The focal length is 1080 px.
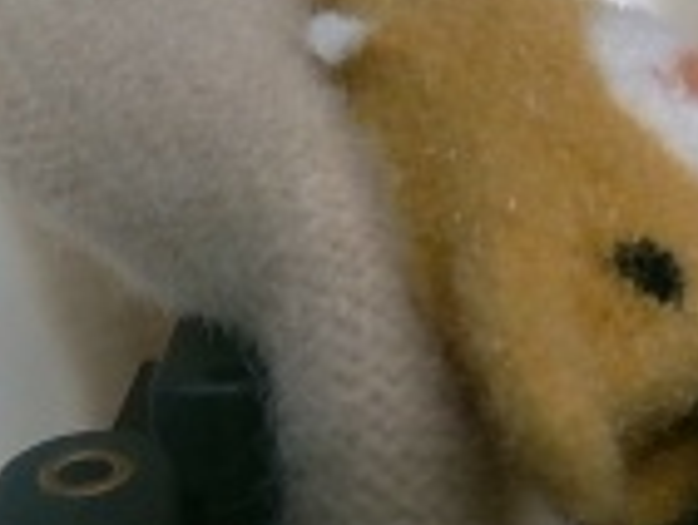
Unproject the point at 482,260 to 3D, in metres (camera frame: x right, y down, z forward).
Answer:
(0.010, 0.000, 0.081)

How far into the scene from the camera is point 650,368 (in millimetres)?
80

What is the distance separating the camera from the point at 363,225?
8.3 cm

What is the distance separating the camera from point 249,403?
8.1cm

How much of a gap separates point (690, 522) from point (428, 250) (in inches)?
1.27

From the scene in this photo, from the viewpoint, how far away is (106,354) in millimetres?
154

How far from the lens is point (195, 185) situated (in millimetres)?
86

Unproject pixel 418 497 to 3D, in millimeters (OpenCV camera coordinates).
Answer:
(5, 17, 79)

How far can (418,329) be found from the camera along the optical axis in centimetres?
8.1

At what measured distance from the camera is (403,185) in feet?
0.278

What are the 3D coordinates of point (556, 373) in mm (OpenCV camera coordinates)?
(15, 8, 79)

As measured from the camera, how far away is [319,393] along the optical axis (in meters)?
0.080

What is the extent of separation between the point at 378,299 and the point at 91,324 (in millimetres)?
82

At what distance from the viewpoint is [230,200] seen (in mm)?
85
